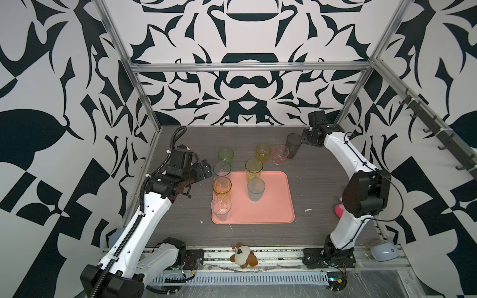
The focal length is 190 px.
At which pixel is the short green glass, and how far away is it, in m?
(224, 154), 1.024 m
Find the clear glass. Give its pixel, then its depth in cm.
(222, 208), 87.9 cm
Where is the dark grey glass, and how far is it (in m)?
(294, 140), 0.991 m
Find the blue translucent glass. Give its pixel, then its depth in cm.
(220, 168), 88.1 cm
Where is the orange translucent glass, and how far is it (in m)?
(220, 186), 0.884 m
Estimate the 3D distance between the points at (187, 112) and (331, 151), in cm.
88.3
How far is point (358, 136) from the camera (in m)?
1.071
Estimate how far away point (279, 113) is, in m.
1.231
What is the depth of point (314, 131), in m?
0.689
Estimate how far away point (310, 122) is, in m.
0.754
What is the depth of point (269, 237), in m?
0.817
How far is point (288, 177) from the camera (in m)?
0.994
